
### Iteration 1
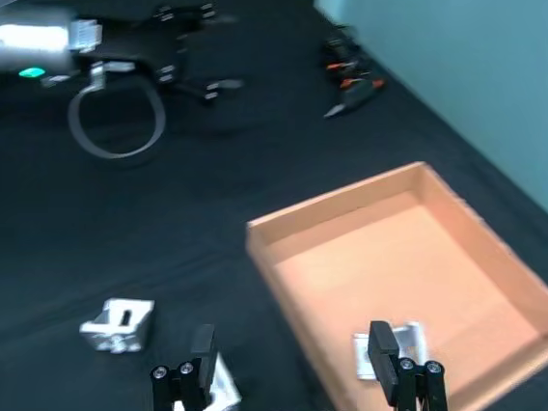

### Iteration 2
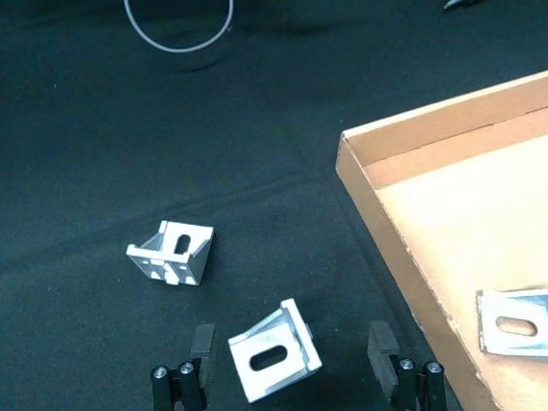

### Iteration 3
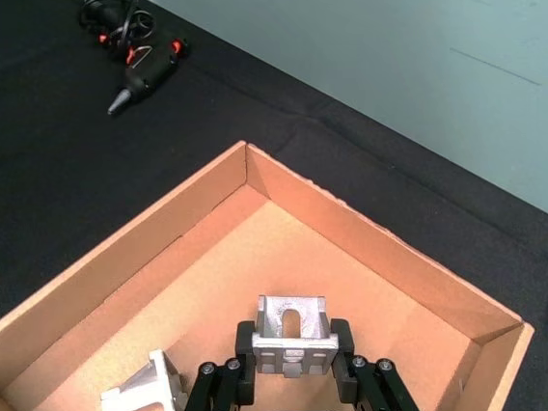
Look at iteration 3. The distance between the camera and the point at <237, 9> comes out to 29.6in.
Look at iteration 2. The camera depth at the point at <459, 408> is 8.0in.
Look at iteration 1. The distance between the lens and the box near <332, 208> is 14.7in.
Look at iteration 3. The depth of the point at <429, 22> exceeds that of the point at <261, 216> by 10.0in.
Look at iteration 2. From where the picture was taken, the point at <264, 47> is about 13.7in away.
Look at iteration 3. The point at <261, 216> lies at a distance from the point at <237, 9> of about 24.7in.
